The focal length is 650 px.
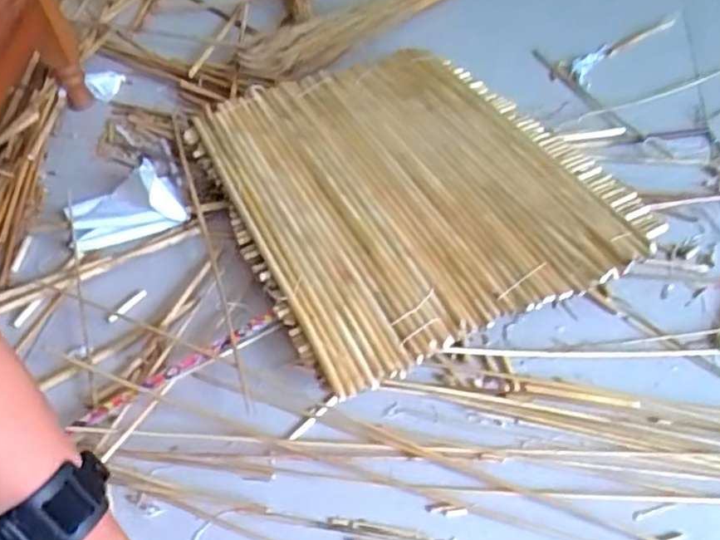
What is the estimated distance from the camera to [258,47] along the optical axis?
94.6 centimetres

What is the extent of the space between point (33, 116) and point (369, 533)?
28.52 inches

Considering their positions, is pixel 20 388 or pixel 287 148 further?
pixel 287 148

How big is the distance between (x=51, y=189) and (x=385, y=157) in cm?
45.9

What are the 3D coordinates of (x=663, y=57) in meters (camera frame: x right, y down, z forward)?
(0.469, -0.327, 1.008)

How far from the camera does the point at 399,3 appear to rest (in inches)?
41.27

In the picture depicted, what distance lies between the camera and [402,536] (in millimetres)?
587

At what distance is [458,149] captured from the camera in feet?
2.78

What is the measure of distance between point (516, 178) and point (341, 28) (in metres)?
0.38

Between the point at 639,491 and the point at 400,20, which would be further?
the point at 400,20

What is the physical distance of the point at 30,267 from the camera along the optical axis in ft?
2.65

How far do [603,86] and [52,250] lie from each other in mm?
821

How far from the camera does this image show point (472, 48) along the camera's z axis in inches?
51.05

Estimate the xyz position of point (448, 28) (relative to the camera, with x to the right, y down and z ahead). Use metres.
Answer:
(0.159, -0.434, 1.182)

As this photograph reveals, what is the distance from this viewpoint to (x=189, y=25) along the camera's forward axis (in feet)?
3.61

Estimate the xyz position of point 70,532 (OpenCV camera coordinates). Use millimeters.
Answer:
(-150, 135, 335)

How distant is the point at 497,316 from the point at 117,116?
0.62 meters

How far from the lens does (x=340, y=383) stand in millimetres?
634

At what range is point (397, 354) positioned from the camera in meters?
0.66

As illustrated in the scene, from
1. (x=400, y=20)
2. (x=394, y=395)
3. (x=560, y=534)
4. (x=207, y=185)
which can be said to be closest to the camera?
(x=560, y=534)

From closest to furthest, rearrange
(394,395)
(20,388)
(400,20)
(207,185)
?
(20,388), (394,395), (207,185), (400,20)

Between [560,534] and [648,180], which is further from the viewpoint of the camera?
[648,180]

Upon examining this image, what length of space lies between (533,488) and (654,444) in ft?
0.41
